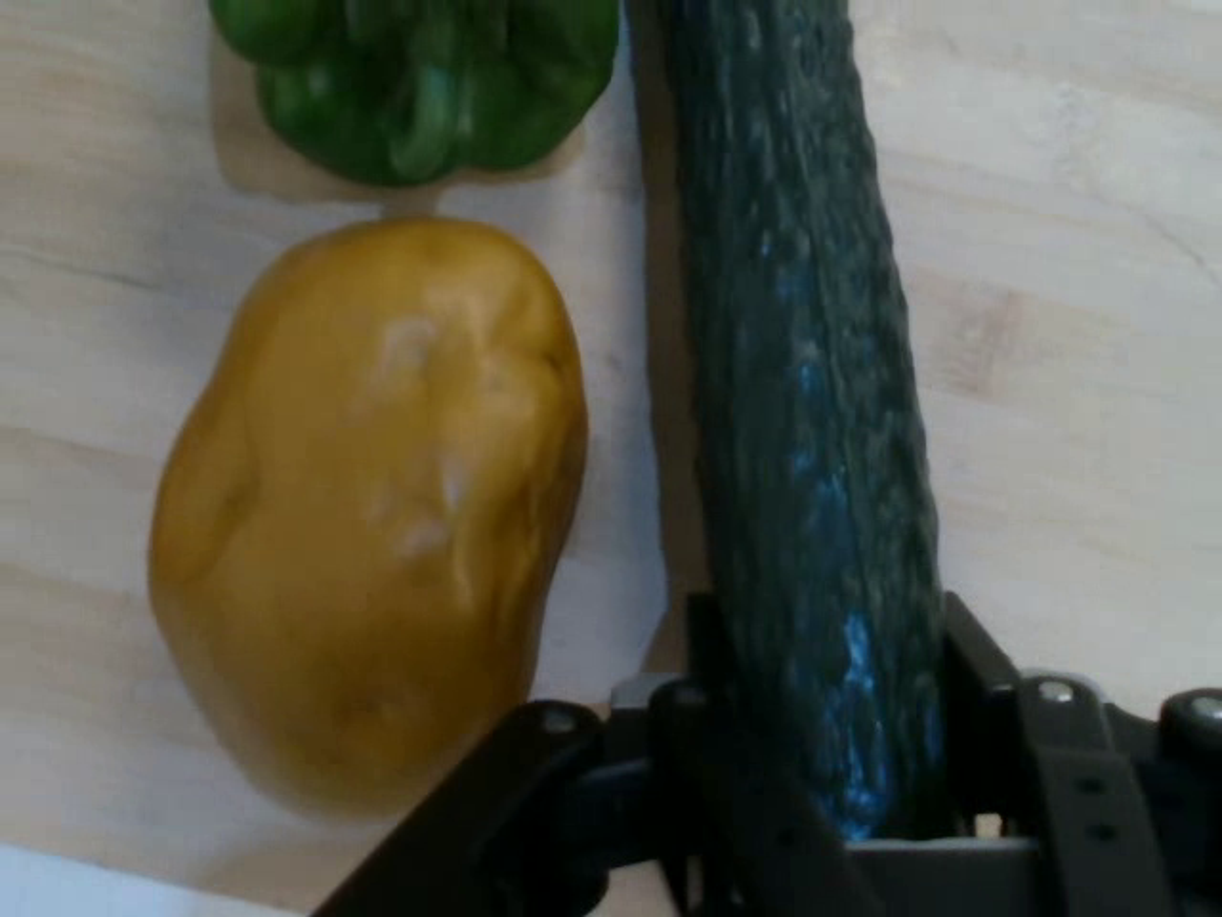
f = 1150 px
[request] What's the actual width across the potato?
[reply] About 59 mm.
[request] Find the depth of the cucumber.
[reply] About 154 mm.
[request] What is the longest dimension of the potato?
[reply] About 101 mm.
